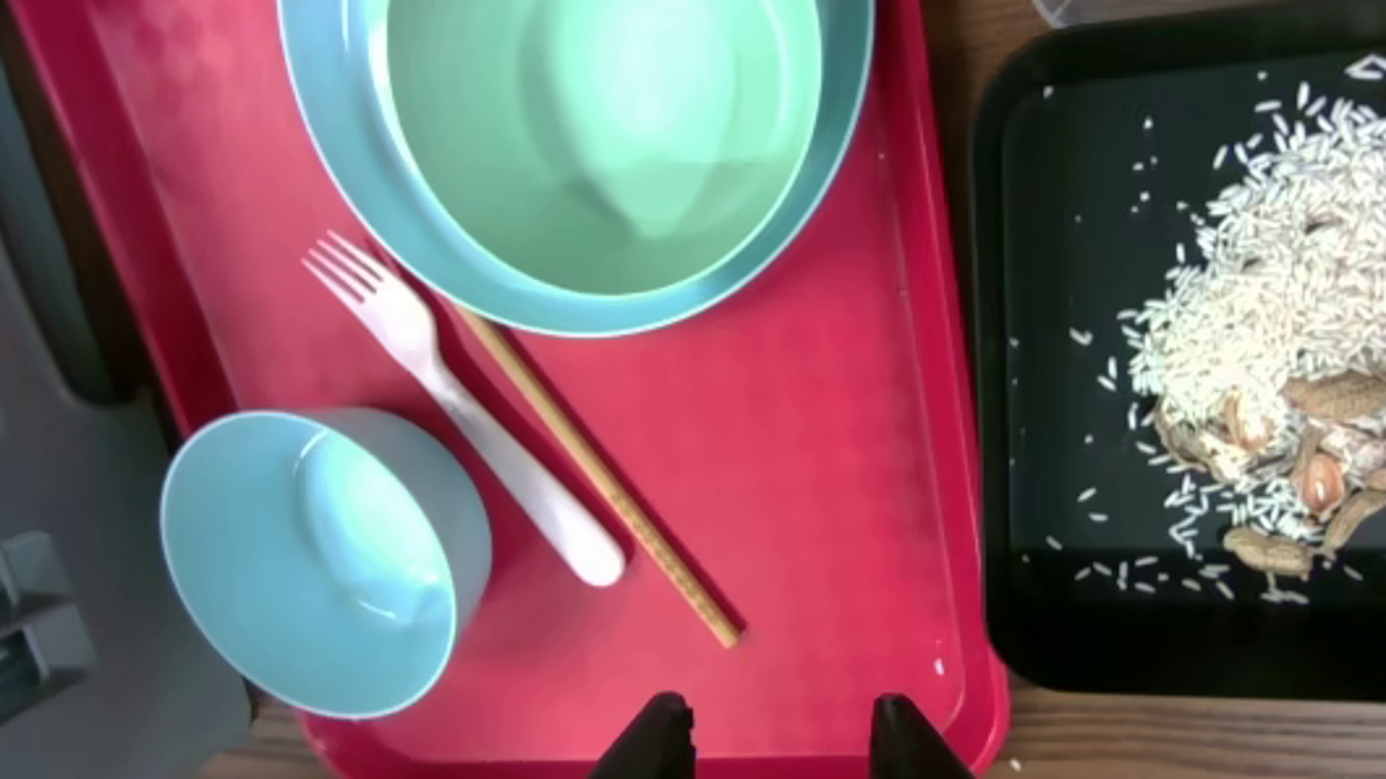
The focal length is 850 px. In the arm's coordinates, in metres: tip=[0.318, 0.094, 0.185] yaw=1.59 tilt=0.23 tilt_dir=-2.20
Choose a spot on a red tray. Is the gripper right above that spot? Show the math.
Red tray: pixel (840, 424)
Going straight down, the gripper lands at: (890, 361)
Gap right in the picture ~ -0.016 m
Gap up in the picture ~ -0.023 m
Picture right, in the arm's axes = (cos(yaw), sin(yaw)) = (cos(1.59), sin(1.59)) = (-0.019, 1.000)
Picture up, in the arm's axes = (-sin(yaw), cos(yaw)) = (-1.000, -0.019)
Move = gap right * picture right + gap up * picture up = -0.016 * (-0.019, 1.000) + (-0.023) * (-1.000, -0.019) = (0.023, -0.016) m
Target = tip + move = (0.318, 0.094) + (0.023, -0.016) = (0.341, 0.078) m
Length of the move = sqrt(0.023**2 + (-0.016)**2) = 0.028 m
Lined up (within 0.02 m)? 0.028 >= 0.02, so no
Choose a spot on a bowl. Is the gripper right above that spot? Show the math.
Bowl: pixel (317, 555)
Going straight down, the gripper lands at: (890, 361)
Gap right in the picture ~ -0.232 m
Gap up in the picture ~ -0.095 m
Picture right, in the arm's axes = (cos(yaw), sin(yaw)) = (cos(1.59), sin(1.59)) = (-0.019, 1.000)
Picture up, in the arm's axes = (-sin(yaw), cos(yaw)) = (-1.000, -0.019)
Move = gap right * picture right + gap up * picture up = -0.232 * (-0.019, 1.000) + (-0.095) * (-1.000, -0.019) = (0.099, -0.230) m
Target = tip + move = (0.318, 0.094) + (0.099, -0.230) = (0.417, -0.136) m
Length of the move = sqrt(0.099**2 + (-0.230)**2) = 0.250 m
Lined up (within 0.02 m)? 0.250 >= 0.02, so no
